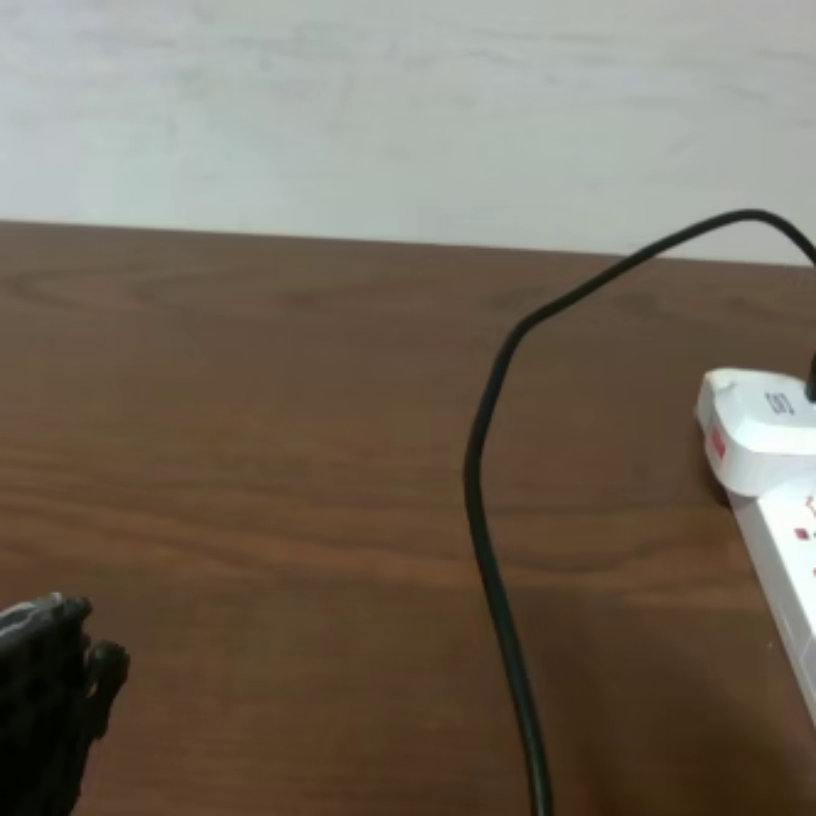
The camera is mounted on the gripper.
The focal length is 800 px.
Operator: In 3D, how far are the fingertips from the white adapter at (795, 451)? (in metres)
Robot: 0.294 m.
